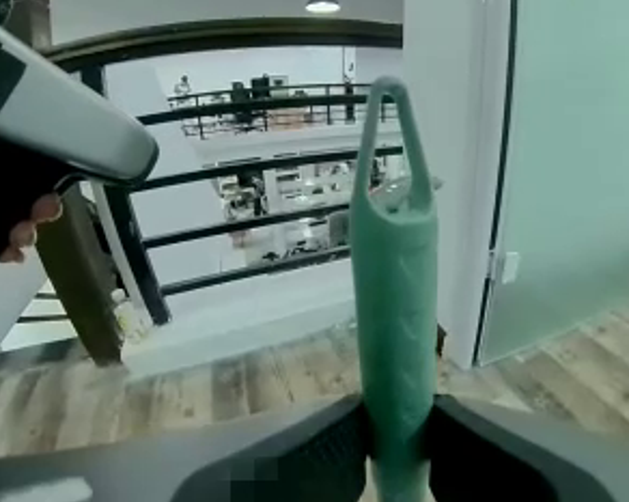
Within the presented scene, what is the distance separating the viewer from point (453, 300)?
84.8 centimetres

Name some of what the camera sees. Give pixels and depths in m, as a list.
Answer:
- broom [399,328]: 0.085 m

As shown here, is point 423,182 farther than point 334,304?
No

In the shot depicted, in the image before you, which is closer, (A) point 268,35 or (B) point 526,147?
(B) point 526,147

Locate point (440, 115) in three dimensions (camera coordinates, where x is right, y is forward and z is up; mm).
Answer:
(297, 718, 338)

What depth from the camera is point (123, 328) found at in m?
1.051

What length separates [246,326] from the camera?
3.550ft

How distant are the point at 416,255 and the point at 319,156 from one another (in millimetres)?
1014

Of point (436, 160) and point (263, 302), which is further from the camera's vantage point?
point (263, 302)

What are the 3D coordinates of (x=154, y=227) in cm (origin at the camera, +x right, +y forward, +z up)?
(-51.7, 105.2, 7.2)

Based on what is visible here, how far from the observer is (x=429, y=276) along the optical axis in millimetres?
82

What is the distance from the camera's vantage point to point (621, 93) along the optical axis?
0.554 m

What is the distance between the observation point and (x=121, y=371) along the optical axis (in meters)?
1.057

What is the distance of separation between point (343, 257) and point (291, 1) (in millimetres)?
4998

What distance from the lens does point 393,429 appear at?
0.094 meters

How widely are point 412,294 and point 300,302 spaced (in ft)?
3.578

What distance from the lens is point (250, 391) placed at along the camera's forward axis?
958 millimetres

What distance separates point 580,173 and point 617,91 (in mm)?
254
